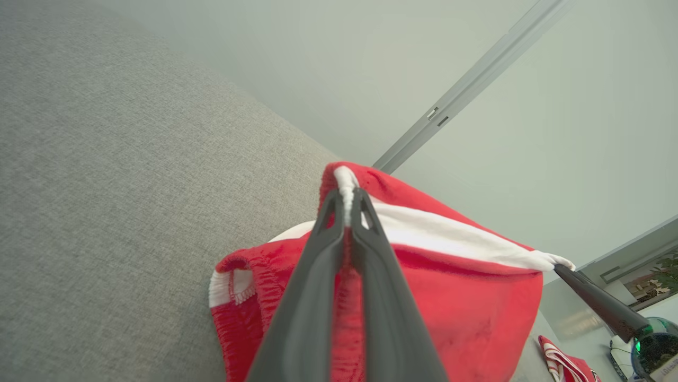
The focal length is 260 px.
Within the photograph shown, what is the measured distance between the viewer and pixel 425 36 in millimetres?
569

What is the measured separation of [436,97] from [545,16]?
275mm

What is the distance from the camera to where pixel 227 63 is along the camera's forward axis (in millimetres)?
604

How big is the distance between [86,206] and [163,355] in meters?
0.094

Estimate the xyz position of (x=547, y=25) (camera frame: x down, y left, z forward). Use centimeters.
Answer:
(-34.9, -45.9, 54.7)

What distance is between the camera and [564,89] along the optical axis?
2.080 feet

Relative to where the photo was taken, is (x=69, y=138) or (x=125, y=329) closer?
(x=125, y=329)

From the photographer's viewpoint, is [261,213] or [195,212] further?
[261,213]

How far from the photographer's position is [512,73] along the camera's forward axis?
2.030ft

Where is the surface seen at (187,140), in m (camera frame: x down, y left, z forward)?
(-0.036, 0.131, 0.218)

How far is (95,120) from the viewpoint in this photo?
17.6cm

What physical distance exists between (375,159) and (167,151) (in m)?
0.607

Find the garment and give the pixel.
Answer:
[476,302]

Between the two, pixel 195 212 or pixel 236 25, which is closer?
pixel 195 212

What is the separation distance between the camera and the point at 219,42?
576mm

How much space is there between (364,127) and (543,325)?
0.590 metres

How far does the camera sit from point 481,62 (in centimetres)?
60.2

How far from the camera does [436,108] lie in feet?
2.193
